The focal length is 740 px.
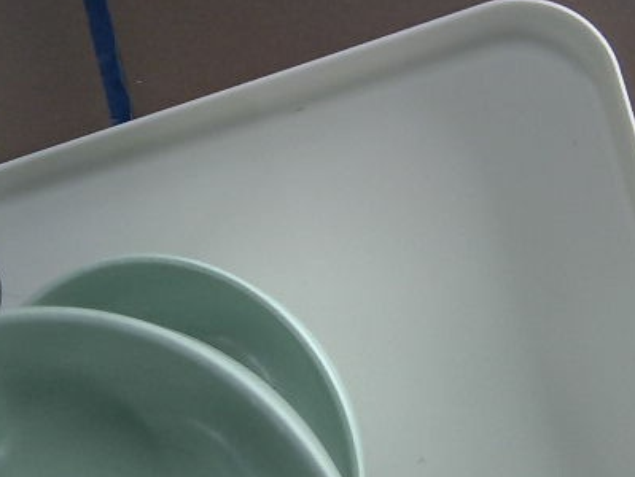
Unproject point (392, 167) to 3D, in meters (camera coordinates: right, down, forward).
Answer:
(0.027, -0.025, 0.263)

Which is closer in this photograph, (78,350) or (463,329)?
(78,350)

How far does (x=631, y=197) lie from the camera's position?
0.792ft

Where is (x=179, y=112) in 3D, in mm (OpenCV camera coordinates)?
(-53, -49, 282)

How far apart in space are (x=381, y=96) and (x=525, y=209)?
0.065 metres

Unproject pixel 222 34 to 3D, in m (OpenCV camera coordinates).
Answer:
(-0.037, -0.079, 0.284)

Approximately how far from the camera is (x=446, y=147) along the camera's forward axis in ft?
0.845

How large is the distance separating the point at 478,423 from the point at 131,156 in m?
0.164

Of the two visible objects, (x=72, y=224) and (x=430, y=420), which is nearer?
(x=430, y=420)

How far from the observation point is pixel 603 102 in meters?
0.243

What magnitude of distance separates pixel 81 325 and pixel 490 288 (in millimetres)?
138

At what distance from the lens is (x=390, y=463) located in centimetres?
25.9

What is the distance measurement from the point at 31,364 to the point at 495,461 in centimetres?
15.4

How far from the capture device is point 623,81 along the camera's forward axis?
0.792 feet

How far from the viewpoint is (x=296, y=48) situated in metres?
0.276

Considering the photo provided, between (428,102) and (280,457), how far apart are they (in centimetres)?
13.6

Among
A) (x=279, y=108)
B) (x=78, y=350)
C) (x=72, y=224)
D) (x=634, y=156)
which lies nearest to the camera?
(x=78, y=350)

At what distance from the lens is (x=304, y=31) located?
0.275 metres

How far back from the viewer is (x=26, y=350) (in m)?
0.179

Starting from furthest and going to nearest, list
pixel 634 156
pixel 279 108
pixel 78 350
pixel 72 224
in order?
pixel 72 224, pixel 279 108, pixel 634 156, pixel 78 350

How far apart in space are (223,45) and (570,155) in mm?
135

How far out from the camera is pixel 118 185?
0.291m

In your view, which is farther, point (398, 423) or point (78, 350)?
point (398, 423)
